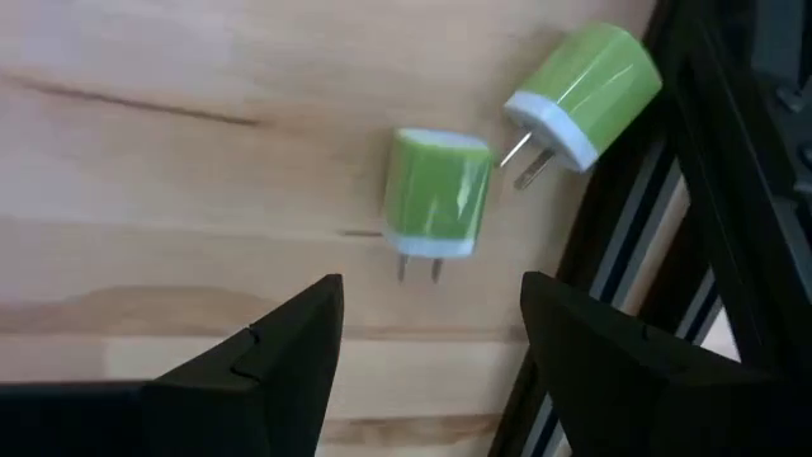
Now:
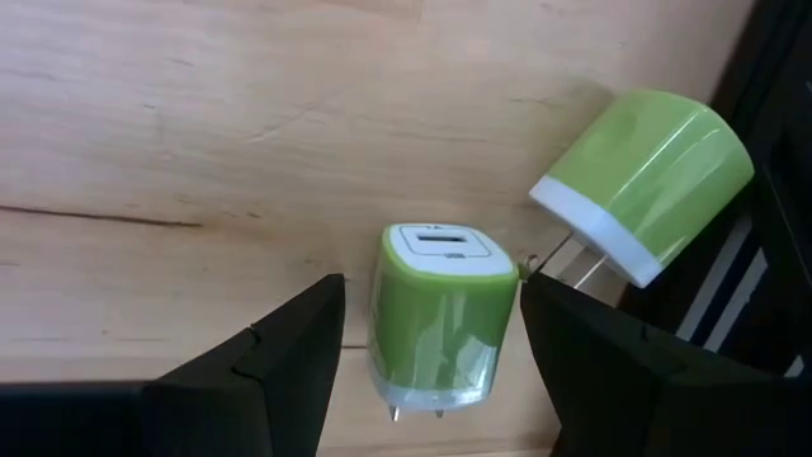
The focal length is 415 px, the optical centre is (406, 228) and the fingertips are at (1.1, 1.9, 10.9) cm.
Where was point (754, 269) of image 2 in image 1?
[673, 177]
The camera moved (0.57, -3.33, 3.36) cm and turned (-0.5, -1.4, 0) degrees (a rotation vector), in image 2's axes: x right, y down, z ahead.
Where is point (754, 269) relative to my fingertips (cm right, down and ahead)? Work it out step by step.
Same point in image 1: (673, 177)
Lens distortion: small
With the camera's turn undone = (673, 177) rotated by (0.5, 1.4, 0) degrees = (688, 172)
Shift in y = 172 - 269 = -97 px
Pixels from centre = 172 - 228 = -56 px
Depth = (focal length * move down - pixels from centre * move ahead) / shift = (415 * (-3.33) - (-56) * 3.36) / (-97) = (-1381.95 - (-188.16)) / (-97) = -1193.79 / (-97) = 12.3 cm
Right of the camera ≈ 10.5 cm
Down from the camera ≈ 1.2 cm
Offset = (right, down, depth) - fingertips = (10.5, 1.2, 12.3) - (1.1, 1.9, 10.9) = (9.4, -0.7, 1.4) cm
If I closed now, would that point be between the fingertips? no
